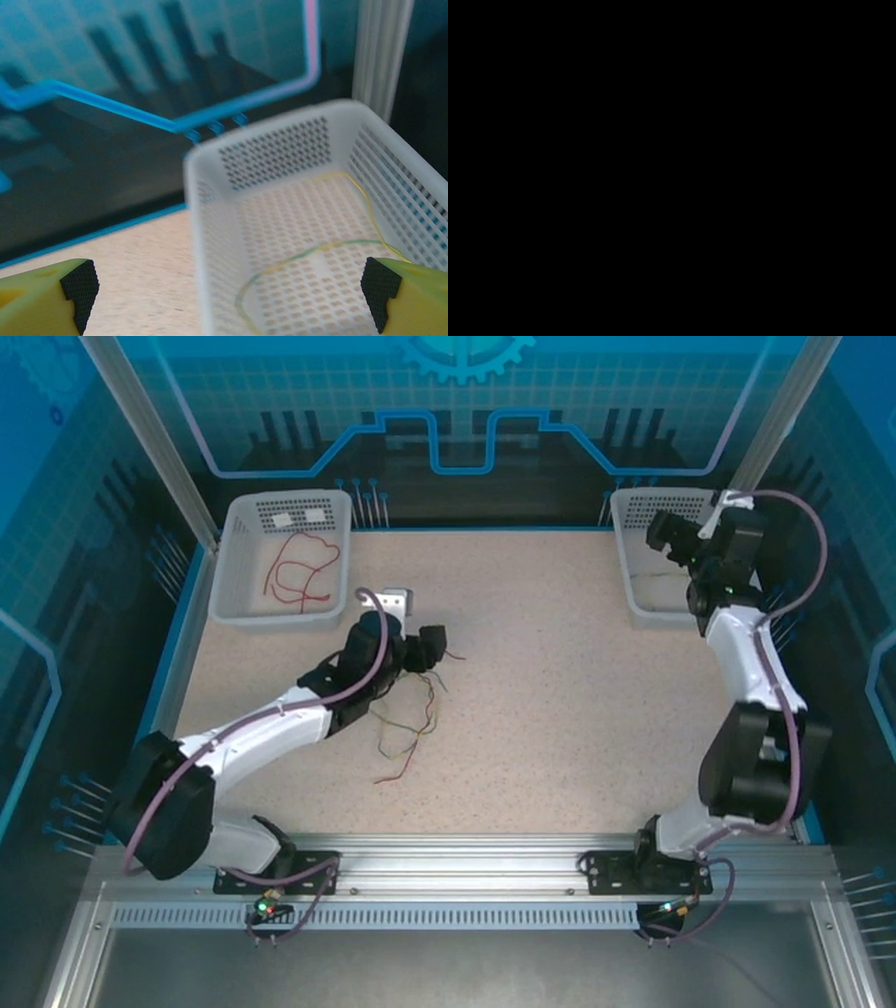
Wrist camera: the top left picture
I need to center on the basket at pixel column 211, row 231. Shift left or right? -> left
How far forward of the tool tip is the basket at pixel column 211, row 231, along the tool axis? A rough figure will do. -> roughly 8 inches
